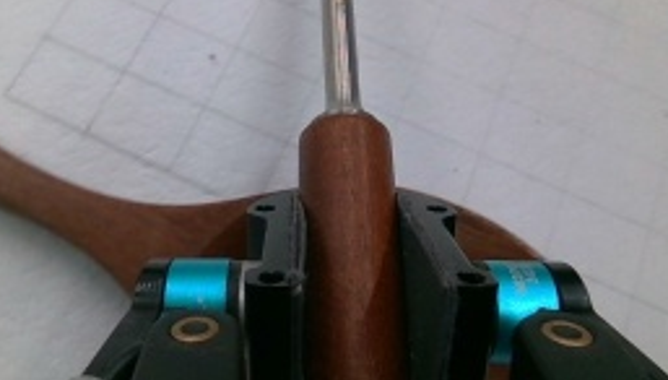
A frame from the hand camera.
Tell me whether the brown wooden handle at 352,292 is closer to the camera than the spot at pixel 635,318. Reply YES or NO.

YES

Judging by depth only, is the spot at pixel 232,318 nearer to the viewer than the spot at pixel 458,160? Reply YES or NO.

YES

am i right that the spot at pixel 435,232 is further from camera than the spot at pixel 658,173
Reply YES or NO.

NO

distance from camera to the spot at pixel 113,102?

About 14.4 centimetres

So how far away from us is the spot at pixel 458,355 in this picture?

About 7.3 centimetres

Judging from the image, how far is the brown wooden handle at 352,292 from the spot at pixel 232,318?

About 2.5 centimetres

